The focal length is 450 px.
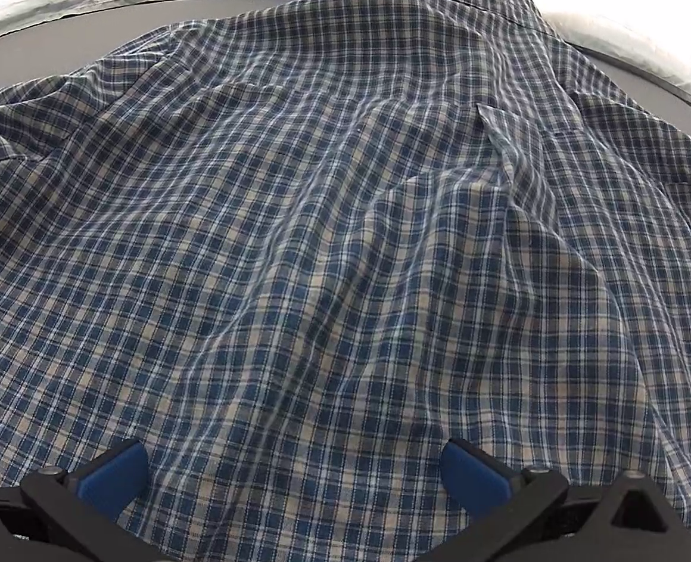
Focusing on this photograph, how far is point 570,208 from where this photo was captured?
0.695 feet

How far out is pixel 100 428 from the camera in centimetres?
14.3

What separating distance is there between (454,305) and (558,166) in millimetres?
127

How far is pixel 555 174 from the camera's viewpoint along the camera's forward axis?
0.223 metres

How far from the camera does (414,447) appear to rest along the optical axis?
0.147 meters

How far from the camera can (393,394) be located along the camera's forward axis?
5.89 inches

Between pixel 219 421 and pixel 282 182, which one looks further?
pixel 282 182

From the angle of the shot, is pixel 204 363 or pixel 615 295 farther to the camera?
pixel 615 295

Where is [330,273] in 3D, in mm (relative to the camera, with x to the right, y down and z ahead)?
(-5, -3, 166)

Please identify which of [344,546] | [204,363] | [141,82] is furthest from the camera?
[141,82]

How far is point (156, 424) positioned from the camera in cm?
14.5

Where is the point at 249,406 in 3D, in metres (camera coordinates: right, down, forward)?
(-0.030, 0.040, 0.137)

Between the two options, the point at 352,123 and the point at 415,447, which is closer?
the point at 415,447

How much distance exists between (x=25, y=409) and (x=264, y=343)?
106 mm

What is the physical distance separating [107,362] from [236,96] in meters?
0.167

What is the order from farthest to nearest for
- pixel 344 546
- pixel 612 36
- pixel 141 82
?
1. pixel 612 36
2. pixel 141 82
3. pixel 344 546

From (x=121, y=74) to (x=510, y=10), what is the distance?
32.1 centimetres

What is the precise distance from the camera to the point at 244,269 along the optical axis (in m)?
0.184

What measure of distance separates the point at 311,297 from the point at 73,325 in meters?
0.103

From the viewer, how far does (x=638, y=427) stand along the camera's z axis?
0.144 meters

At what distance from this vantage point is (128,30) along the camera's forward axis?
0.323 m

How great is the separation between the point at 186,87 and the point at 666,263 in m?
0.288

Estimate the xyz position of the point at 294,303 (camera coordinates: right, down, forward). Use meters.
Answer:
(-0.018, 0.008, 0.156)
